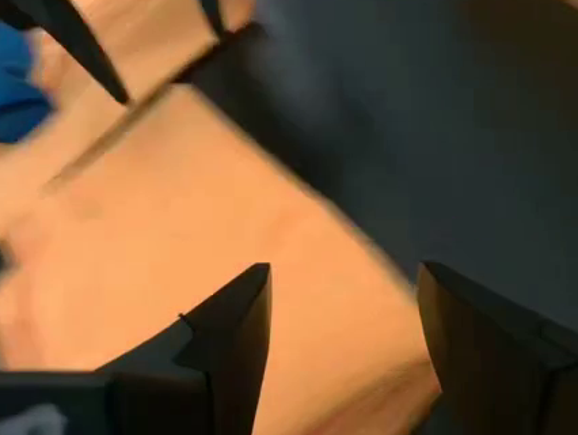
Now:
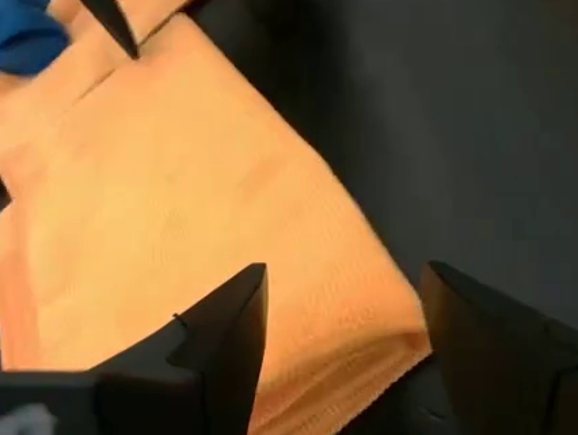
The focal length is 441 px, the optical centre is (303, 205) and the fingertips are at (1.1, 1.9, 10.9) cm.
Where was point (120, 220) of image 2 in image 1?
[133, 279]
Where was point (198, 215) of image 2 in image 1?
[217, 268]
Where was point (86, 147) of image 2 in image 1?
[91, 209]
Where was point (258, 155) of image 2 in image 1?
[272, 208]
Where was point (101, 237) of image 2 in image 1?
[115, 296]
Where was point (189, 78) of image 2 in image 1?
[192, 139]
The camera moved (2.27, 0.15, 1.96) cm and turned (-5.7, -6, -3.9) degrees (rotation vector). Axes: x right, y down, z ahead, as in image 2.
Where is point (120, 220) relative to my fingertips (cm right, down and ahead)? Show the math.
Match in image 1: (133, 279)
Lens distortion: small
Corrected for the turn = (133, 279) rotated by (5.7, 6, 3.9) degrees = (183, 223)
Shift in x = 183 - 120 = 63 px
Pixels from centre = 183 - 303 = -120 px
Depth = (focal length * move right - pixels from centre * move ahead) / shift = (441 * 2.27 - (-120) * 1.96) / 63 = (1001.07 - (-235.2)) / 63 = 1236.27 / 63 = 19.6 cm
Right of the camera = (x - centre x) * depth / focal length = (120 - 303) * 19.6 / 441 = -8.1 cm
Down from the camera = (y - centre y) * depth / focal length = (220 - 205) * 19.6 / 441 = 0.7 cm
From the fingertips = (right, down, depth) - fingertips = (-8.1, 0.7, 19.6) - (1.1, 1.9, 10.9) = (-9.2, -1.2, 8.7) cm
Between the fingers? no
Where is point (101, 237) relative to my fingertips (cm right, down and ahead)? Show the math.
Match in image 1: (115, 296)
Lens distortion: small
Corrected for the turn = (115, 296) rotated by (5.7, 6, 3.9) degrees = (166, 238)
Shift in x = 166 - 101 = 65 px
Pixels from centre = 166 - 303 = -137 px
Depth = (focal length * move right - pixels from centre * move ahead) / shift = (441 * 2.27 - (-137) * 1.96) / 65 = (1001.07 - (-268.52)) / 65 = 1269.59 / 65 = 19.5 cm
Right of the camera = (x - centre x) * depth / focal length = (101 - 303) * 19.5 / 441 = -8.9 cm
Down from the camera = (y - centre y) * depth / focal length = (237 - 205) * 19.5 / 441 = 1.4 cm
From the fingertips = (right, down, depth) - fingertips = (-8.9, 1.4, 19.5) - (1.1, 1.9, 10.9) = (-10.0, -0.5, 8.6) cm
Between the fingers? no
